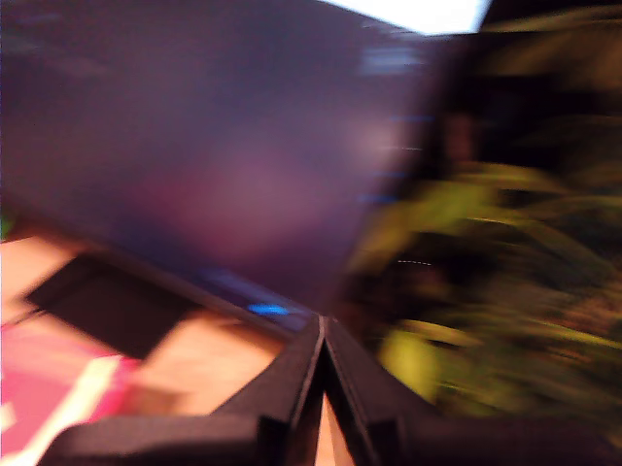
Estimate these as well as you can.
the surface at (164, 88) depth (centimeters): 34.4
camera-to-surface at (148, 414) distance (centimeters): 47.4
distance between the surface at (502, 120) and the surface at (604, 183) (centimeters): 9.5
measured depth of the surface at (502, 120) (centimeters): 38.6
the surface at (475, 315) depth (from camera) (centimeters): 37.2
